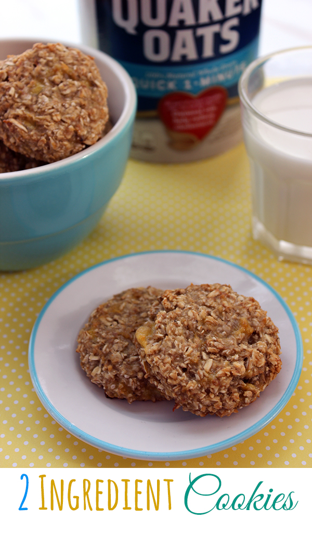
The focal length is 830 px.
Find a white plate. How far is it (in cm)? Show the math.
Position in the image: (148, 417)
Edge pixels: (28, 357), (300, 364)
Size in the image = √((300 - 28)² + (364 - 357)²) = 272 px
Physical size ≈ 15.2 cm
Depth = focal length × physical size / size in the image = 830 × 15.2 / 272 = 46.4 cm
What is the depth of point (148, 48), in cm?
59.3
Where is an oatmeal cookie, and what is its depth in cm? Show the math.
Position in the image: (209, 349)
Edge pixels: (140, 327), (278, 370)
Size in the image = √((278 - 140)² + (370 - 327)²) = 145 px
Physical size ≈ 7.8 cm
Depth = focal length × physical size / size in the image = 830 × 7.8 / 145 = 44.6 cm
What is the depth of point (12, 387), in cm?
48.3
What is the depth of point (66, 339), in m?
0.487
